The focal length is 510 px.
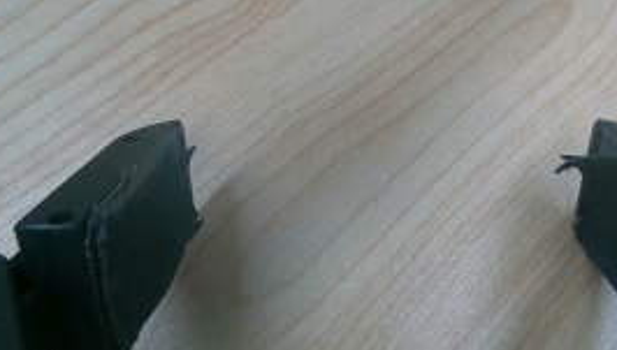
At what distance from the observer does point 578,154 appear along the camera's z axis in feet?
0.350

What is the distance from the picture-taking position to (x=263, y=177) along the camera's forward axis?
11.1 centimetres

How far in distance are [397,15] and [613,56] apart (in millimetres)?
53

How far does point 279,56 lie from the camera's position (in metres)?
0.121

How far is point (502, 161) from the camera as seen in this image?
108 millimetres

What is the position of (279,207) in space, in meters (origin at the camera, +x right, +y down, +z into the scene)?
(-0.006, 0.007, 0.108)

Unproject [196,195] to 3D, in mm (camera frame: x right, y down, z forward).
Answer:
(-24, 4, 110)

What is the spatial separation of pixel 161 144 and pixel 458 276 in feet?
0.202

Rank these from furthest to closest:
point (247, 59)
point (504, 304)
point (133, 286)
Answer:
point (247, 59) > point (504, 304) > point (133, 286)

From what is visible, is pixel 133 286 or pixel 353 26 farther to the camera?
pixel 353 26

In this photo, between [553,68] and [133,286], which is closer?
[133,286]

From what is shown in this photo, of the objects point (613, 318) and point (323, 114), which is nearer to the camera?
point (613, 318)

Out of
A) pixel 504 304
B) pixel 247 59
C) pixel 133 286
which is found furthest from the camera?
pixel 247 59

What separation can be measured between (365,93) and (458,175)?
2.8 cm

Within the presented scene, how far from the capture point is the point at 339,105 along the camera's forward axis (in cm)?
11.6

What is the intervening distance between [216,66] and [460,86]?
0.058 m

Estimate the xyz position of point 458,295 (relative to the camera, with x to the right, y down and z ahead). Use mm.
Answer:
(30, 24, 98)

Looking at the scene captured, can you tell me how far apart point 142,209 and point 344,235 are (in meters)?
0.043

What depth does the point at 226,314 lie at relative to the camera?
10.1 centimetres

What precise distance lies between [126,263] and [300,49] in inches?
2.72

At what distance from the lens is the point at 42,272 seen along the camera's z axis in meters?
0.067

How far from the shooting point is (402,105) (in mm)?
114

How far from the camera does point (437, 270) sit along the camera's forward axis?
10.0 cm
